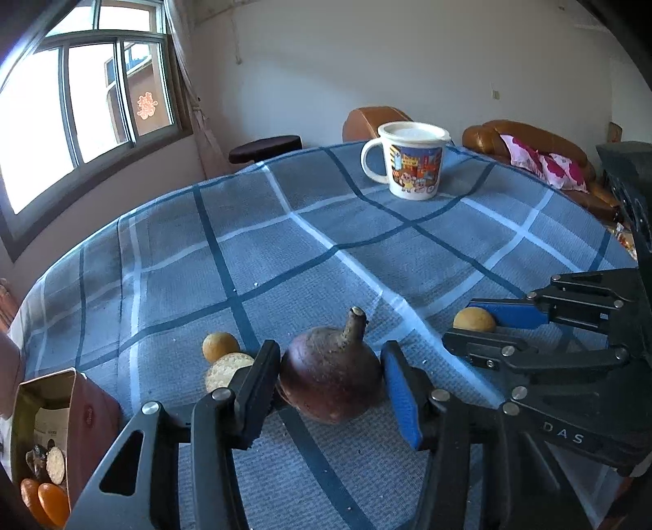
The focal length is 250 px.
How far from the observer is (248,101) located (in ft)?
6.074

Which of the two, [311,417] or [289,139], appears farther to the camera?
[289,139]

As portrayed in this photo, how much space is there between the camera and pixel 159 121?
1400 mm

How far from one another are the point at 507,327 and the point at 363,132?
4.510 ft

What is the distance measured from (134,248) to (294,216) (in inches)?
8.66

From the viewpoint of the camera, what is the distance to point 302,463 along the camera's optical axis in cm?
10.8

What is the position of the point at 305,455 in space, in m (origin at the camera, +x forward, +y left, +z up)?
(0.111, 0.012, -0.094)

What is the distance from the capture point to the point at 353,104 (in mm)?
1904

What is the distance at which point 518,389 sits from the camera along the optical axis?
0.073 meters

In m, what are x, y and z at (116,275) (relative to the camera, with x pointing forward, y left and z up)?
(0.234, 0.269, 0.007)

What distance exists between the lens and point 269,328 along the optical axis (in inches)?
7.15

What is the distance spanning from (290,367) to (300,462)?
58 millimetres

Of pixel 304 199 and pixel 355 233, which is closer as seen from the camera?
pixel 355 233

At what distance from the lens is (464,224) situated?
0.267 meters

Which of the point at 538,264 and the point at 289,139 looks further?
the point at 289,139

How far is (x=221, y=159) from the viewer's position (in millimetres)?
1992

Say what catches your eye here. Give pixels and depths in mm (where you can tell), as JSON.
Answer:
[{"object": "printed white mug", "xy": [412, 165], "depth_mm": 286}, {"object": "stem", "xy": [353, 329], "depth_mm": 108}, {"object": "round cracker", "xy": [227, 369], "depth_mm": 126}, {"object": "open red tin box", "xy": [61, 428]}]

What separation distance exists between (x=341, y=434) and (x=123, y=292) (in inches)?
10.83
